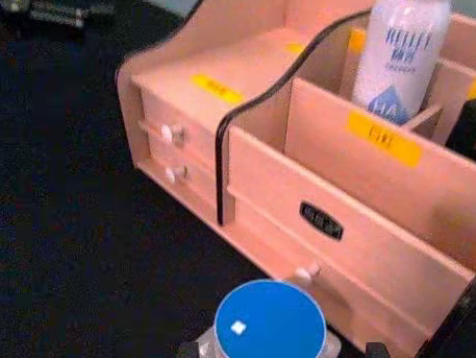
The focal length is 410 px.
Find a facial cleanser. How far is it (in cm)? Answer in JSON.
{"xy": [407, 43], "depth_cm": 22.1}
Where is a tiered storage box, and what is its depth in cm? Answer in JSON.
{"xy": [381, 204], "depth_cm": 26.8}
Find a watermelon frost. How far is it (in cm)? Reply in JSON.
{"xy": [268, 335], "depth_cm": 19.2}
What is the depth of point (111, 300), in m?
0.27
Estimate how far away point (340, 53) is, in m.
0.29
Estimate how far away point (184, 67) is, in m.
0.32
